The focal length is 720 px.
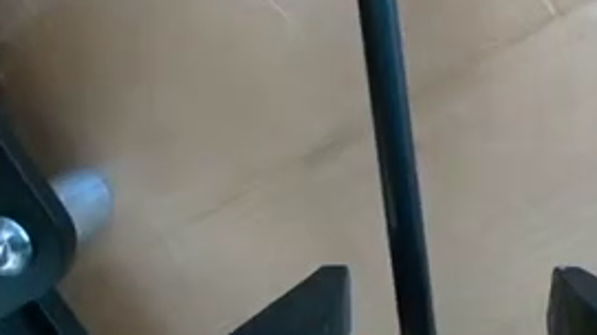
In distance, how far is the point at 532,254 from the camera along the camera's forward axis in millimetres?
130

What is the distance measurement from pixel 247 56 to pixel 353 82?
20mm

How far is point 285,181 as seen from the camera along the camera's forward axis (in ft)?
0.44

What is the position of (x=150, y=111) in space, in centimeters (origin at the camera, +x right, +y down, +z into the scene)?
(-2.7, -1.0, 13.7)

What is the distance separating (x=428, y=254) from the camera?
0.13m

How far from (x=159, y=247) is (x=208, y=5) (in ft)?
0.16

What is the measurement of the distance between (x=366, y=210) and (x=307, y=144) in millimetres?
17

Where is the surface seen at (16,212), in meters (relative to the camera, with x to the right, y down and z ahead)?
(-0.045, 0.007, 0.121)

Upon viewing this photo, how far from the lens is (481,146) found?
0.416 ft

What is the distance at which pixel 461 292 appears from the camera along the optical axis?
0.442 ft

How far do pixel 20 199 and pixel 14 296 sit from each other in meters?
0.02

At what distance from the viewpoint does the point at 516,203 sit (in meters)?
0.13

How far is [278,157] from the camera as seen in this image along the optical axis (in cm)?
13.4

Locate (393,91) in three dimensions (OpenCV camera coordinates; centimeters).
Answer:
(1.7, -1.3, 12.5)

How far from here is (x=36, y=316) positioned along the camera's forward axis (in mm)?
142

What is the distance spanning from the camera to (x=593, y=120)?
12.2 cm

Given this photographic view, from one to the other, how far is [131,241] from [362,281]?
0.05 m

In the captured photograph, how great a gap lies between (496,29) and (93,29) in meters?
0.07
